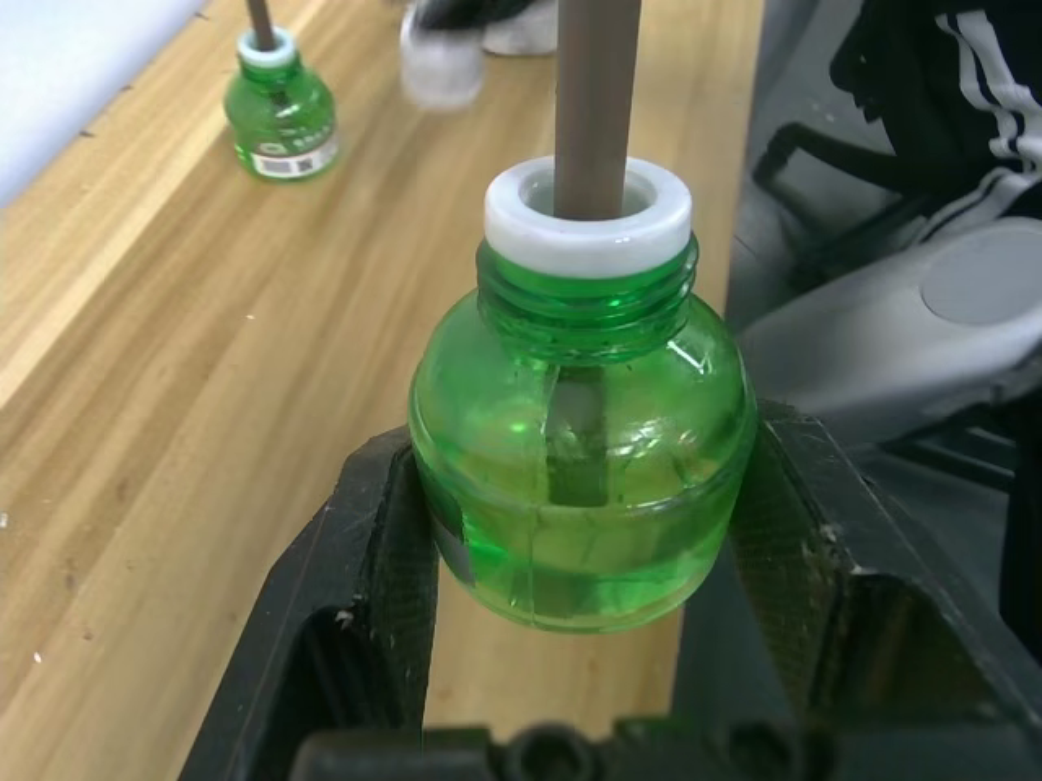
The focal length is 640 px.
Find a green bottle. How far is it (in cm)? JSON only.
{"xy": [583, 405], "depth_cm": 7.1}
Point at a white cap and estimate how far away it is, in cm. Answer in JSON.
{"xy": [627, 244], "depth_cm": 6.3}
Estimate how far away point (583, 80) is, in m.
0.062
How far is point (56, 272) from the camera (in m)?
0.244
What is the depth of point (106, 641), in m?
0.181
